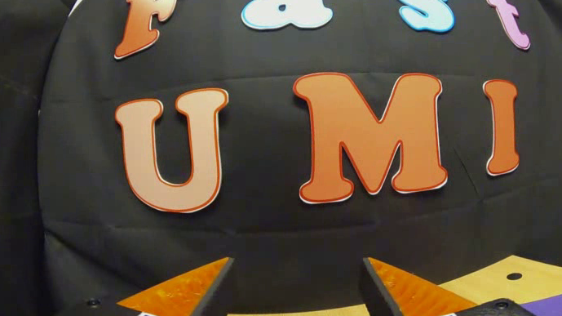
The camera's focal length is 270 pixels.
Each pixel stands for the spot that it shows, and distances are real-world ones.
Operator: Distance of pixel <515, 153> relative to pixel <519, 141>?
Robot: 0.047 m
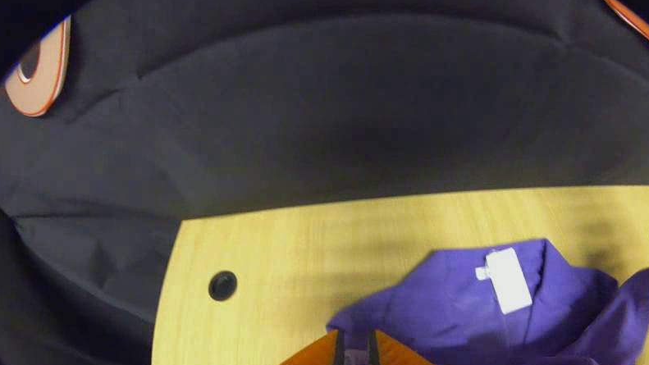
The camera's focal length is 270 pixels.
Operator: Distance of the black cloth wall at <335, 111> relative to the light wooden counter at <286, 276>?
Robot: 0.278 m
